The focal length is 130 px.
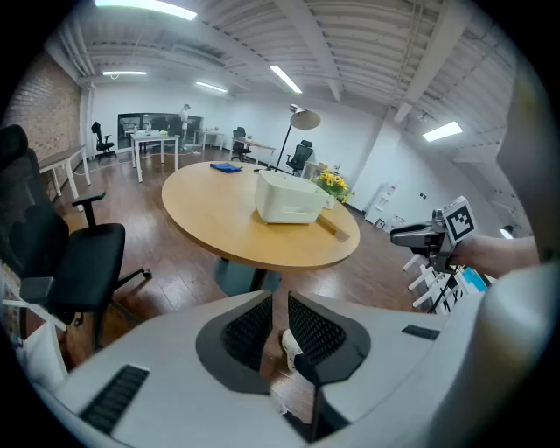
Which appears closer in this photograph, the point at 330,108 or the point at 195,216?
the point at 195,216

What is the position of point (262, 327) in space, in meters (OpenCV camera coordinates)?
(-0.014, 0.078, 0.080)

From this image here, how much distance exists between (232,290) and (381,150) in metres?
4.415

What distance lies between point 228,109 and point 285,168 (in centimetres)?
381.6

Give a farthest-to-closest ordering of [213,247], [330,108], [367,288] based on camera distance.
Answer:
[330,108]
[367,288]
[213,247]

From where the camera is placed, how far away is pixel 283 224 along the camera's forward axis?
0.474 m

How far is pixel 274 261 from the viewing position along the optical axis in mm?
323

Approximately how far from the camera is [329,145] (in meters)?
3.565

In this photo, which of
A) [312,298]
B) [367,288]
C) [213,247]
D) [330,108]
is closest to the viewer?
[312,298]

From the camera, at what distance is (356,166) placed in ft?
11.177

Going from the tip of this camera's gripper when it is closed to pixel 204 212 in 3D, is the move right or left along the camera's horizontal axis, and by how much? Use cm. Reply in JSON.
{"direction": "left", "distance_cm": 25.9}

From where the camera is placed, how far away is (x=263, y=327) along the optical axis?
0.269ft

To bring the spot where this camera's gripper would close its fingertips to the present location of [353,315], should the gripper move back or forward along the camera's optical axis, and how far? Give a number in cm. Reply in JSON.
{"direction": "back", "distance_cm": 5.1}

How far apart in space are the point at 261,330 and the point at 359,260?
6.536 feet

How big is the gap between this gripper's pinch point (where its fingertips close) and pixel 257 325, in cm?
4.6

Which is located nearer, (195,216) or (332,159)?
(195,216)

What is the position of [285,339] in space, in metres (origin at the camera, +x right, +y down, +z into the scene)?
(0.032, 0.764, 0.681)

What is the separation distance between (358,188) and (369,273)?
9.139 feet

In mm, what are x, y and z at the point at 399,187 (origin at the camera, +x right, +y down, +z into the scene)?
(3274, -909, 2866)

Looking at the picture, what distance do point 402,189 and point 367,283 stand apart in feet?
10.528

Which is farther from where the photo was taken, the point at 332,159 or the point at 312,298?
the point at 332,159

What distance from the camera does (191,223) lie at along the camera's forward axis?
1.106ft

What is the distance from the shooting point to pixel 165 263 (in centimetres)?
86.6

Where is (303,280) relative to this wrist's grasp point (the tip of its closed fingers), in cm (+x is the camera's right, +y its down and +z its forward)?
(20.1, 50.8, 105.1)

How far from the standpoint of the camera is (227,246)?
31.5 centimetres

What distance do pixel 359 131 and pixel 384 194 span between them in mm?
1956

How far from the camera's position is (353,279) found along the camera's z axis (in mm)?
1334
